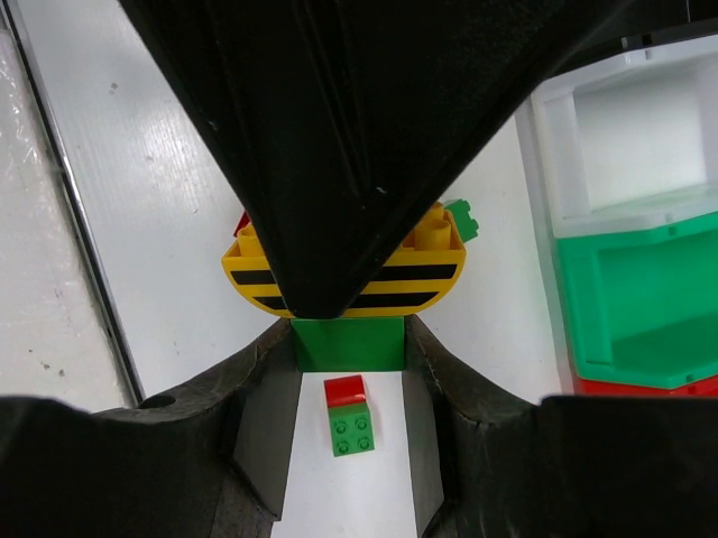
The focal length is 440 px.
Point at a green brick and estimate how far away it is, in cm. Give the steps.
Pixel: (350, 420)
Edge pixels: (348, 406), (354, 453)
Size in the image = √((354 - 348)² + (453 - 406)²) = 47 px
True size ≈ 3.6 cm
Depth = focal length × true size / size in the image = 440 × 3.6 / 47 = 33.7 cm
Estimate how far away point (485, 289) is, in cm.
37.7
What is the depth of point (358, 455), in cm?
37.6
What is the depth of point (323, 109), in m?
0.065
